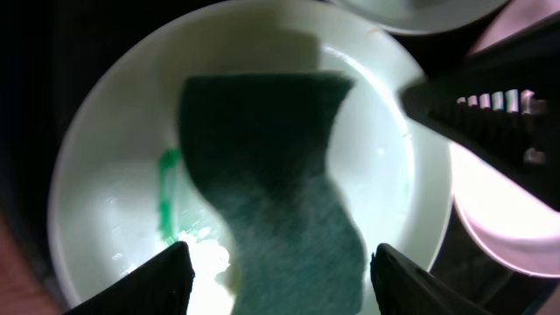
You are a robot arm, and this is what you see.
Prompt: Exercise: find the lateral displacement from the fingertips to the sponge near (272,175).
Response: Just about 0.3 cm left.

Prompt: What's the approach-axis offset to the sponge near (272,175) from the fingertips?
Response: Looks like 2.7 cm.

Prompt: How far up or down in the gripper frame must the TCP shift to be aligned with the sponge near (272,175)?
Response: Estimate: 1.7 cm up.

